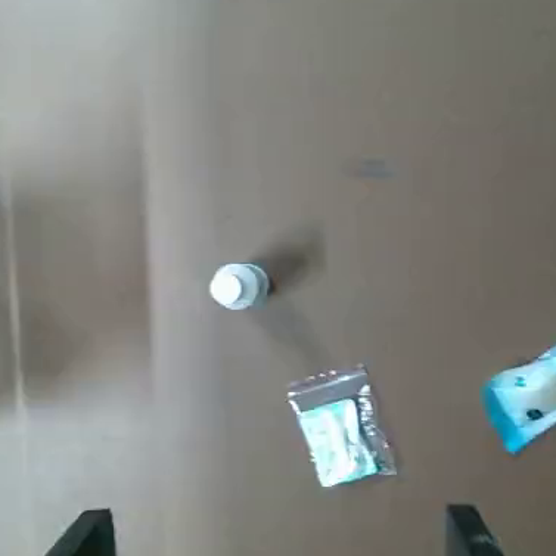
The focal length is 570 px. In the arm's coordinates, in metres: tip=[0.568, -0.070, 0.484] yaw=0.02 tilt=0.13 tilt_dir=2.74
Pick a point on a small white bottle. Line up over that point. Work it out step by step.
Small white bottle: at (241, 286)
Where the gripper would land: (361, 335)
Offset right in the picture ≈ -0.111 m
Offset up in the picture ≈ 0.055 m
Picture right, in the arm's axes = (cos(yaw), sin(yaw)) = (cos(0.02), sin(0.02)) = (1.000, 0.020)
Picture up, in the arm's axes = (-sin(yaw), cos(yaw)) = (-0.020, 1.000)
Move = offset right · picture right + offset up · picture up = -0.111 · (1.000, 0.020) + 0.055 · (-0.020, 1.000) = (-0.112, 0.053) m
New position = tip + move = (0.568, -0.070) + (-0.112, 0.053) = (0.456, -0.017) m
Distance to move = √((-0.112)² + 0.053²) = 0.124 m
Lined up to begin with (within 0.02 m)? 0.124 ≥ 0.02, so no
